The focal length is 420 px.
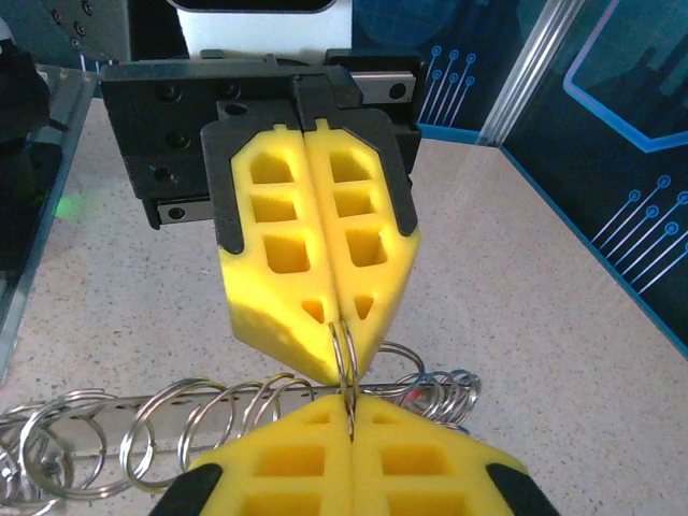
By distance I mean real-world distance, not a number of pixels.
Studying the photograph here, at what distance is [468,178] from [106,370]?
589 millimetres

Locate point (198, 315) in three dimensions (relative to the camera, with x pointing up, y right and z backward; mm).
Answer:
(-48, -132, -377)

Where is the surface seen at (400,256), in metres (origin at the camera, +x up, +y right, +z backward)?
(0.001, 0.014, -0.105)

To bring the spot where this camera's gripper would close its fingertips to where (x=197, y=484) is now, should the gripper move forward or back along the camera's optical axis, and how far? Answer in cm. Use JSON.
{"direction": "back", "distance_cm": 3.4}

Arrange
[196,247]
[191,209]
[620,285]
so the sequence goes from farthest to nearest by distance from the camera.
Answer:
[620,285] > [196,247] > [191,209]

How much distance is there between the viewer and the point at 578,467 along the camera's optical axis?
36.8 cm

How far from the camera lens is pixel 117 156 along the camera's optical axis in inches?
19.86

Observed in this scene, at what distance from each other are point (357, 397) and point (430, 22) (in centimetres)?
77.0

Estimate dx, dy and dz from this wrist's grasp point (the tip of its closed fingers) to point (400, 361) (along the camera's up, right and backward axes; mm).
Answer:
(-60, 51, -307)

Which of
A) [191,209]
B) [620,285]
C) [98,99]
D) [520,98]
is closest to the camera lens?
[191,209]

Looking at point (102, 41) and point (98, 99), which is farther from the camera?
point (98, 99)

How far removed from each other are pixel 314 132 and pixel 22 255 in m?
0.377

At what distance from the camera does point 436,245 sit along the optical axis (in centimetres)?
54.8

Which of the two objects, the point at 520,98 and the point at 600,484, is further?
the point at 520,98

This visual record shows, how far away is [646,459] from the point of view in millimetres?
393

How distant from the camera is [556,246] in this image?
0.625m

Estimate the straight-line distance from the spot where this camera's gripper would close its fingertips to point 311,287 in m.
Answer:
0.031

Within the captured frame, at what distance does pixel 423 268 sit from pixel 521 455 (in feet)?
0.736

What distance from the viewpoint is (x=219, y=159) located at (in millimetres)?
104

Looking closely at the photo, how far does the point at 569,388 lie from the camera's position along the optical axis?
431 millimetres

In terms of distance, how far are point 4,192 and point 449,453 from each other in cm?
45.5

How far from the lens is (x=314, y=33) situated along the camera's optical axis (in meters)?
0.137

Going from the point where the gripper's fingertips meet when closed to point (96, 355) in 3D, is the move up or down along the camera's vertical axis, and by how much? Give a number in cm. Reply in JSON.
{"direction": "down", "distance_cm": 3.8}

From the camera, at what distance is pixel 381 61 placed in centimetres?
14.1

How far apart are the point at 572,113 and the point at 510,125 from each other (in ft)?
0.480

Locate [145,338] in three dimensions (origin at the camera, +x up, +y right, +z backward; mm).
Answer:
(-63, -166, -347)

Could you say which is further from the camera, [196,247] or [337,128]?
[196,247]
